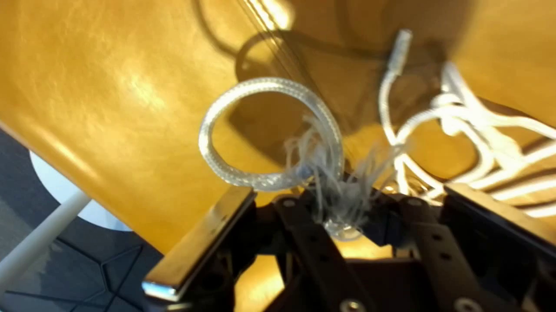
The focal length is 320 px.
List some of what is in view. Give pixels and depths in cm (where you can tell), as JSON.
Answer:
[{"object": "tan leather seat", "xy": [130, 87], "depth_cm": 24.2}, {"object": "tangled white cords", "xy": [454, 113]}]

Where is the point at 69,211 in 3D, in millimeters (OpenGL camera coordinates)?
(-629, -169, -965)

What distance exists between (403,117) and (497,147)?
0.07 meters

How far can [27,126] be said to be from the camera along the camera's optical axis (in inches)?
10.31

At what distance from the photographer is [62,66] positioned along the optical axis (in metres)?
0.24

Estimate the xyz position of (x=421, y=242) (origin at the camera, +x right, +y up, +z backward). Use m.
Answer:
(0.043, -0.026, -0.095)

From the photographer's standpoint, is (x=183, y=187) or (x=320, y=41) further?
(x=183, y=187)

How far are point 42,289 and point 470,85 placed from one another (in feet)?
6.79

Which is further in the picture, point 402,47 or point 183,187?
point 183,187

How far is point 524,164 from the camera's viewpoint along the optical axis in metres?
0.23

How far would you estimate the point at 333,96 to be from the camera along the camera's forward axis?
0.23 metres

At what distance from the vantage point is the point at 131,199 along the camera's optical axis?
0.979 feet

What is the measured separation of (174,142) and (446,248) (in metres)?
0.22

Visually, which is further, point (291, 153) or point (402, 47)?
point (291, 153)

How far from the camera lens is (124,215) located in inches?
12.16

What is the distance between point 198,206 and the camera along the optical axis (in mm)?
297

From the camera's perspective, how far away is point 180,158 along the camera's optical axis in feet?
0.89

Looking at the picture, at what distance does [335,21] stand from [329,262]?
0.17 meters
